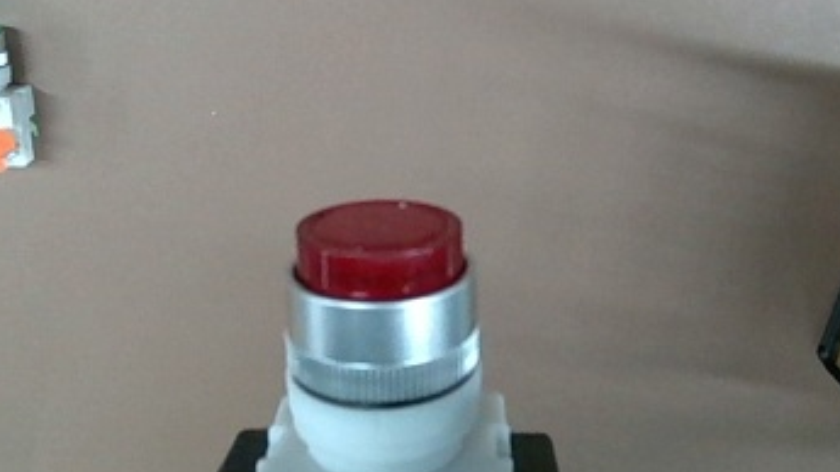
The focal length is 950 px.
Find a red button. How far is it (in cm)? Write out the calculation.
Location: (371, 249)
Endpoints: (298, 250), (461, 250)
Size in pixels = 461 - 298 = 163 px
True size: about 2.2 cm
Depth = focal length * true size / size in pixels = 950 * 2.2 / 163 = 12.8 cm
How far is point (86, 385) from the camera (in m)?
0.48
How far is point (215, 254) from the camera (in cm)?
46.7
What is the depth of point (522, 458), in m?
0.15
